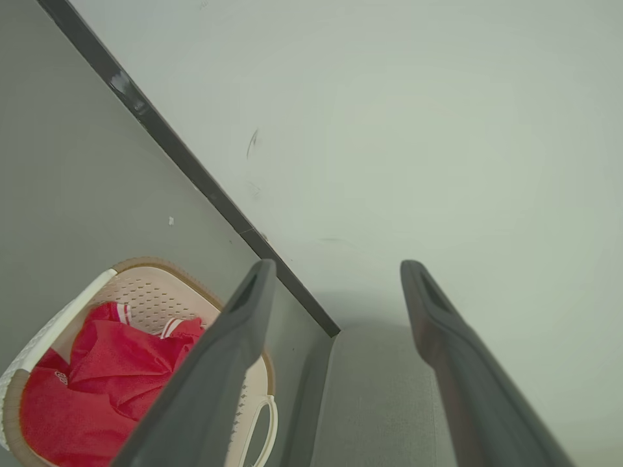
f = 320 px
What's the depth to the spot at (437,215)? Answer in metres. 0.586 m.
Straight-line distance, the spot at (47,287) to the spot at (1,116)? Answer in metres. 0.229 m.
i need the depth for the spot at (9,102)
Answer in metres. 0.429 m.
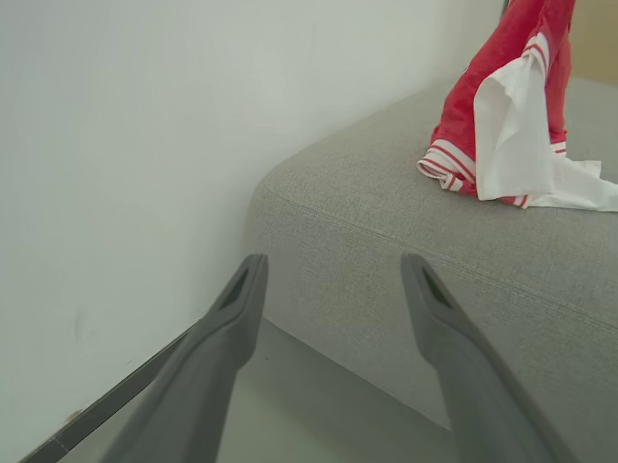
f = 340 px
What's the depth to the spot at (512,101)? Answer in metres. 0.255 m.
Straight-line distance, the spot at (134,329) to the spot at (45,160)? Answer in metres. 0.270 m.
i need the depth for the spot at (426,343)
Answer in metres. 0.084 m.
